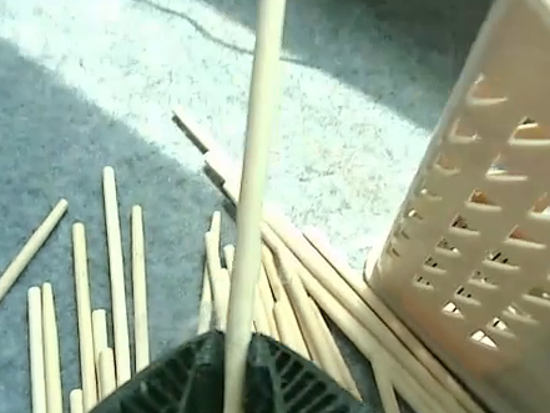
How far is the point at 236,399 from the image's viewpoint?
0.408 feet

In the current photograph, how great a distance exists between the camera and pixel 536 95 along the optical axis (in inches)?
5.23

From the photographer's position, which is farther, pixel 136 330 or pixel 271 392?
pixel 136 330

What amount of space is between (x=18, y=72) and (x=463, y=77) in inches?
9.73

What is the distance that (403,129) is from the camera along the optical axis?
305mm

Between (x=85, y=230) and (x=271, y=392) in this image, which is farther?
(x=85, y=230)

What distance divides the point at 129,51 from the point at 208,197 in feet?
0.344

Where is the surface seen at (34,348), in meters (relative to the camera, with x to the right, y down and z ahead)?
(-0.100, 0.059, 0.229)

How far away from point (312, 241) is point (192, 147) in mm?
80

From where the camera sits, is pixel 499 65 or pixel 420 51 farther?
pixel 420 51

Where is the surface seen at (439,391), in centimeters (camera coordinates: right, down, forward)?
(6.8, 7.6, 22.9)

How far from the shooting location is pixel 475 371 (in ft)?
0.749

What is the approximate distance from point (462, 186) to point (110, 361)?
0.154 m

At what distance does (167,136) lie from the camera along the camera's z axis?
0.293 metres

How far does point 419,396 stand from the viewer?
22.8 cm

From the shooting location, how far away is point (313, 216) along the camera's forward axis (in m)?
0.276

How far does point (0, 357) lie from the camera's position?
0.232 meters

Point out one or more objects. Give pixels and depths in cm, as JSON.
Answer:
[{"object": "basket wall", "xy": [530, 230], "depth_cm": 15.9}]
